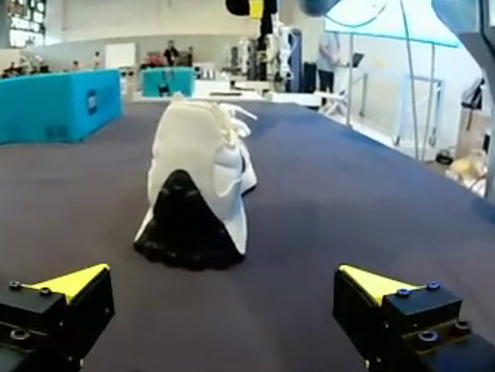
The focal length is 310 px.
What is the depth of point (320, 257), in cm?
24.2
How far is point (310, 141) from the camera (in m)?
0.626
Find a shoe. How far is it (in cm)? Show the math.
Position in the image: (194, 178)
Edges: (186, 266), (217, 104)
Size in pixels = sqrt((217 - 186)^2 + (266 - 104)^2) = 165 px
Actual size: about 12.5 cm
Distance from the camera = focal length * actual size / size in pixels = 310 * 12.5 / 165 = 23.5 cm
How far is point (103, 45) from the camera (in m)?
6.332
